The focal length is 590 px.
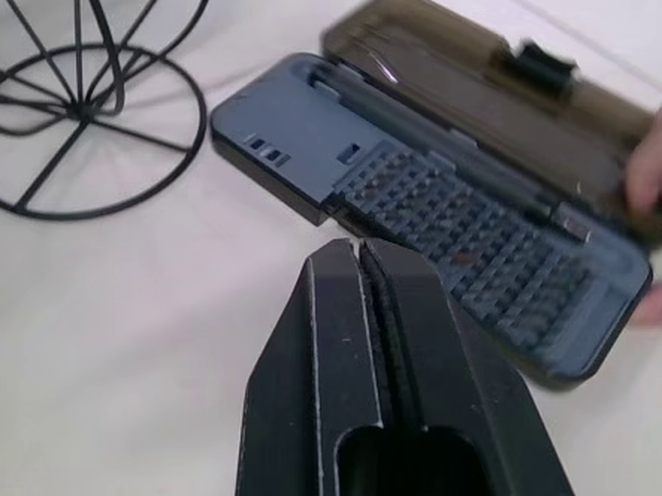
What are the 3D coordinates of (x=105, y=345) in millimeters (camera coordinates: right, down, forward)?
(-91, 40, 231)

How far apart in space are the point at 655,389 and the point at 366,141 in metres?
0.162

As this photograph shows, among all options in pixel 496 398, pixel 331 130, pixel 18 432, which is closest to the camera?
pixel 496 398

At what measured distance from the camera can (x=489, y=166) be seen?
294mm

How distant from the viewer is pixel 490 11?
0.391 m

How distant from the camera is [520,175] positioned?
0.295 meters

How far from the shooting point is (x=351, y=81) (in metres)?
0.314

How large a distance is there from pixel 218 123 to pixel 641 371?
0.713 ft

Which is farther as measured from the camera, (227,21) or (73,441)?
(227,21)

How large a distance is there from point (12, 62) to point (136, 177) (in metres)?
0.117

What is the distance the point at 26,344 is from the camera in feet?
0.746

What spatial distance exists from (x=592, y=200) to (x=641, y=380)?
87 mm

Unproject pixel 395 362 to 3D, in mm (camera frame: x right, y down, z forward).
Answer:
(7, 13, 66)

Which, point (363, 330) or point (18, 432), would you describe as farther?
point (18, 432)

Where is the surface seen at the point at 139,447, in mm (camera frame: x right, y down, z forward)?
(-70, 73, 212)

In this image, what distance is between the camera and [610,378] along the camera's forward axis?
9.93 inches

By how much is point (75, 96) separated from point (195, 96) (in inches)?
2.54

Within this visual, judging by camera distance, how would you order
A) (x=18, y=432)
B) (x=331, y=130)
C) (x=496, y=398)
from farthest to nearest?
(x=331, y=130)
(x=18, y=432)
(x=496, y=398)

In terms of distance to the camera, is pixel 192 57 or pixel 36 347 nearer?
pixel 36 347

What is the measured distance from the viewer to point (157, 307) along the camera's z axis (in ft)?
0.797

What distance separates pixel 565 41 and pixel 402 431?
0.380 m

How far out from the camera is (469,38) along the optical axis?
36.3 centimetres

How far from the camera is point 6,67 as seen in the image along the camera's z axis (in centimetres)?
31.1
